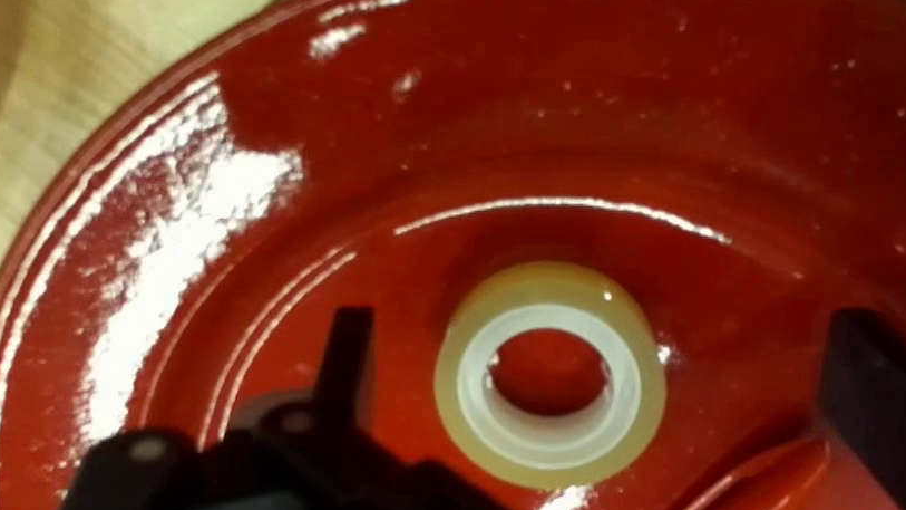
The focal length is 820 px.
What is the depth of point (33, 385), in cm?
16.7
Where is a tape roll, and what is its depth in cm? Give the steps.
Position in the image: (549, 436)
Endpoints: (532, 262), (564, 488)
Size in the image = √((564 − 532)² + (488 − 262)²) = 228 px
Physical size ≈ 4.7 cm
Depth = focal length × physical size ÷ size in the image = 820 × 4.7 ÷ 228 = 16.9 cm
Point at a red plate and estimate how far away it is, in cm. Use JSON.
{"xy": [616, 70], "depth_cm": 13.9}
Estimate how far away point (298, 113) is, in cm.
14.4
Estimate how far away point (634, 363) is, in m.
0.16
